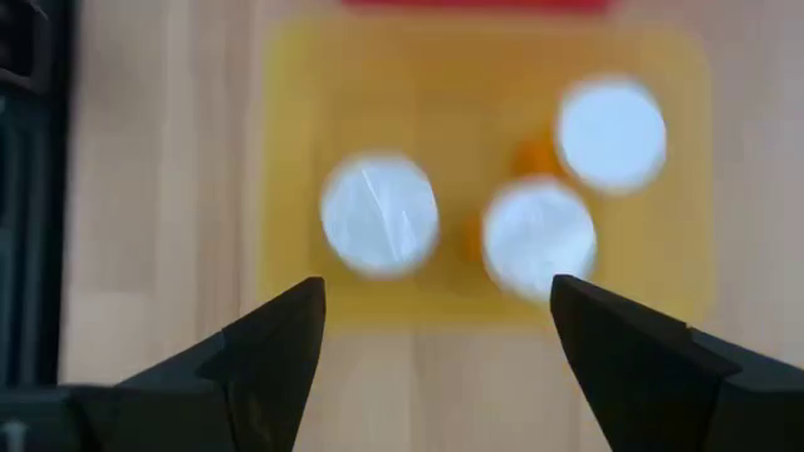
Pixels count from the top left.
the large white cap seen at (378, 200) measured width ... 1.7 in
